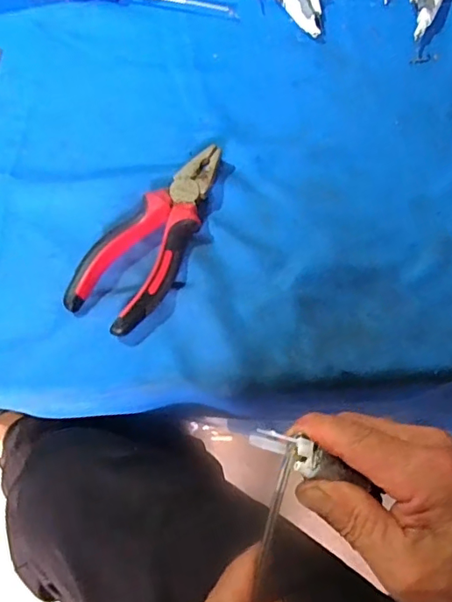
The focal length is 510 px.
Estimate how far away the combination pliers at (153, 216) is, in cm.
36.9
